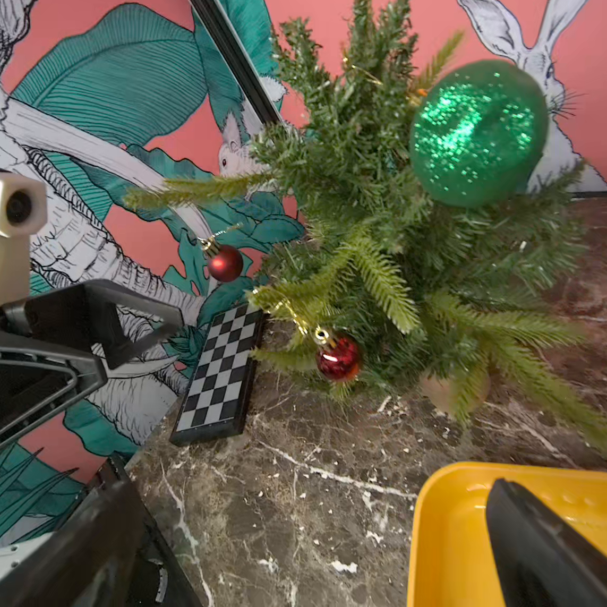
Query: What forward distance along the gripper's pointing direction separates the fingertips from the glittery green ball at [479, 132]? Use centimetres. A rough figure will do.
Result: 9
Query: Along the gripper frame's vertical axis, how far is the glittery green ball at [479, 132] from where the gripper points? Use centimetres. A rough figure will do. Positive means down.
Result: -8
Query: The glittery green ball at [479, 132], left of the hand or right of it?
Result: right
